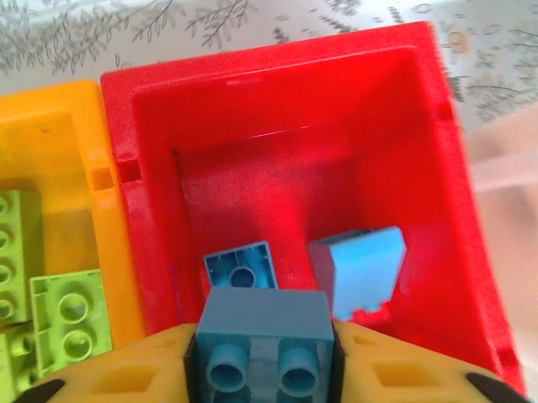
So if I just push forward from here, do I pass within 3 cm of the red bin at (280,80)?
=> no
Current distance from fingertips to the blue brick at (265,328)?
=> approx. 1.6 cm
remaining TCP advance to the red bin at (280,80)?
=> approx. 6.5 cm
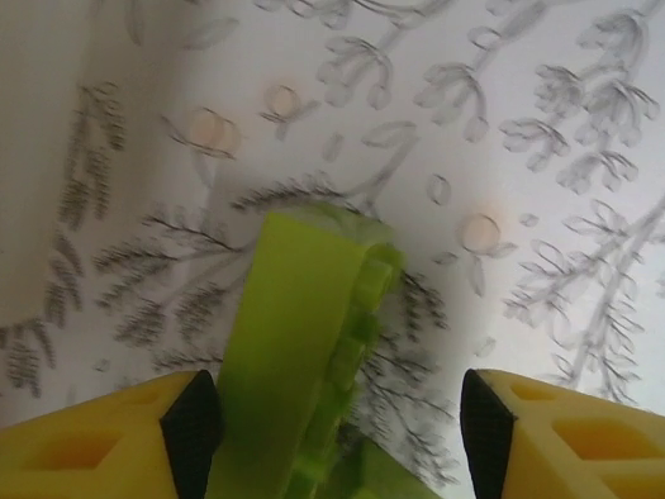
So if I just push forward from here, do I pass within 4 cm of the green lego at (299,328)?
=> yes
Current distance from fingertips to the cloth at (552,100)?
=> approx. 7.8 cm
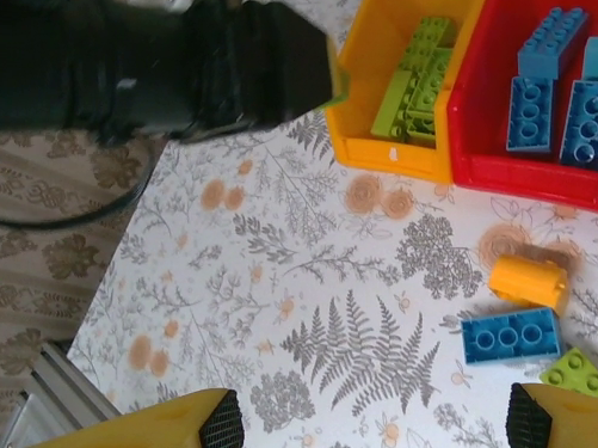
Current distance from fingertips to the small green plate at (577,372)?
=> approx. 24.3 cm
